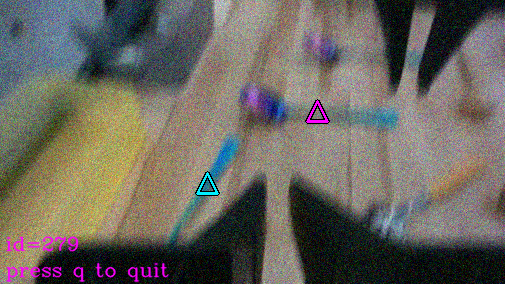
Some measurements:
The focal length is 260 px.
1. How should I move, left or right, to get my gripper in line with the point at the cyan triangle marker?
Left.
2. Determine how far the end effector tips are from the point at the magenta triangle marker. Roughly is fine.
24 centimeters.
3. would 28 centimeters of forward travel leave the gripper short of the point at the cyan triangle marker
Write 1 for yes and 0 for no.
0
